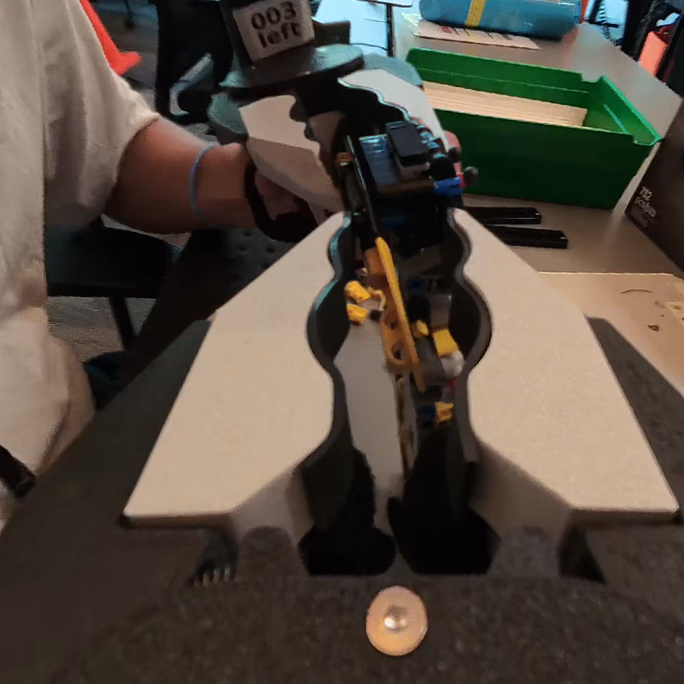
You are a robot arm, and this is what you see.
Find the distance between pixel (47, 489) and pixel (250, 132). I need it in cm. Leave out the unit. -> 16
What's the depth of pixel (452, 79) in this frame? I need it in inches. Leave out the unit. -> 26
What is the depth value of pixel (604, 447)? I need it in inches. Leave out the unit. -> 3
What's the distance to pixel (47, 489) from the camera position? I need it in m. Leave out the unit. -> 0.07
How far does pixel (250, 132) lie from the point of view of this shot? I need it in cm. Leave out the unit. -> 20
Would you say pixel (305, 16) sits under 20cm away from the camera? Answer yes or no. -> No.
